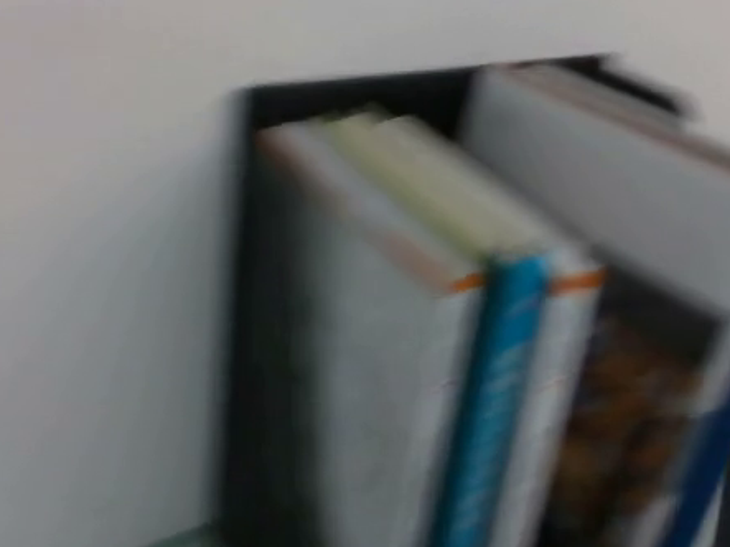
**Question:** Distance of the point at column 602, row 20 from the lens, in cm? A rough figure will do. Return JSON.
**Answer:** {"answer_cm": 59}

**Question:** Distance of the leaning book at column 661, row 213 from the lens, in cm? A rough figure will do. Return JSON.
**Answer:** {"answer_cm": 45}

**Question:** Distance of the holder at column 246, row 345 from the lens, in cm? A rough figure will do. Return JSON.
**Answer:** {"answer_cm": 55}

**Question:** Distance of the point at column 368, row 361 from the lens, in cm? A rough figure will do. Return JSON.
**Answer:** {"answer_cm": 44}

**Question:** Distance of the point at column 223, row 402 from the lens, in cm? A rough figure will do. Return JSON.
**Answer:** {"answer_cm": 59}

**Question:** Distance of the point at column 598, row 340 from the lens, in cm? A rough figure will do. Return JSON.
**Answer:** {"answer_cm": 49}

